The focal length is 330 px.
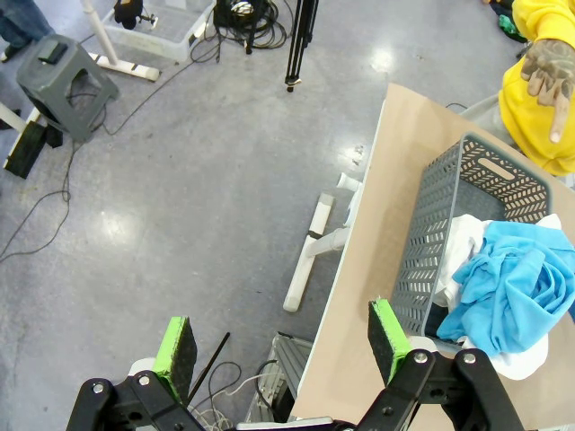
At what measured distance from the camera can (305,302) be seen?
4.372 ft

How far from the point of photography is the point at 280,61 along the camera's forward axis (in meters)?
1.514

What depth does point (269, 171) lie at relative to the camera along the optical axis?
55.30 inches

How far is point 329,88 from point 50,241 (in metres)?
1.535

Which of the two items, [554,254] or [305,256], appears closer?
[554,254]

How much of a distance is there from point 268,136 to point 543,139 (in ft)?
3.631

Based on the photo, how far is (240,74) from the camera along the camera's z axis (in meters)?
1.473

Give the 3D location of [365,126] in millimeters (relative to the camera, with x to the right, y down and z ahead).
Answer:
(380, -449, 1508)

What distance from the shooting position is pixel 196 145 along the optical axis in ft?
4.545

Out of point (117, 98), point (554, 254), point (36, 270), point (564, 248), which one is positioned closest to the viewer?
point (554, 254)

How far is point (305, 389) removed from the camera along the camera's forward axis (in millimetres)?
445

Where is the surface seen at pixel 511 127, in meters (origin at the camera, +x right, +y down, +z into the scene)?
(0.612, -0.247, 0.712)

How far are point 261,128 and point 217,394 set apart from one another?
1.188 m

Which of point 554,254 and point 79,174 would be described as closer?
point 554,254

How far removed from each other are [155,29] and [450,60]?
174.8 cm

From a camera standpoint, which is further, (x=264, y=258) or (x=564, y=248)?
(x=264, y=258)

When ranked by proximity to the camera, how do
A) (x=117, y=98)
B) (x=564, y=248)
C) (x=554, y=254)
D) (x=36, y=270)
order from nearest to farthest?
(x=554, y=254) < (x=564, y=248) < (x=36, y=270) < (x=117, y=98)

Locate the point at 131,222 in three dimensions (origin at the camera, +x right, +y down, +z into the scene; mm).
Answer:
(-671, 16, 1295)

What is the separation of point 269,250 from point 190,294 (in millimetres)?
377

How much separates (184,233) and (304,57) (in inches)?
41.56

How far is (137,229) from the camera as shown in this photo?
1.293 metres

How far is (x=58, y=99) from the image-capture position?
1.005 metres

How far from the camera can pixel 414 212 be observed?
0.501 meters
